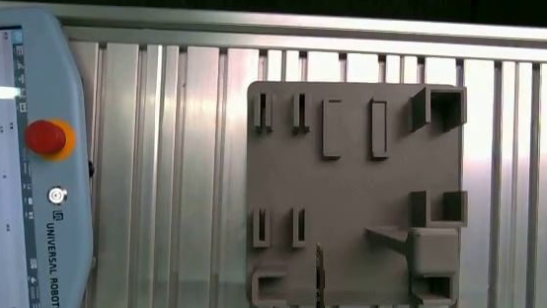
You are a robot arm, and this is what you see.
For a two-finger grasp, how wide is the grey moulded fixture plate at column 354, row 163? -> 19.9 cm
Estimate the camera's range to the grey moulded fixture plate at column 354, row 163. -> 37.8 cm
What's the depth of the red button at column 45, row 138 in this frame? -> 32.1 cm
The red button at column 45, row 138 to the grey moulded fixture plate at column 354, row 163, how far? -> 27.1 cm
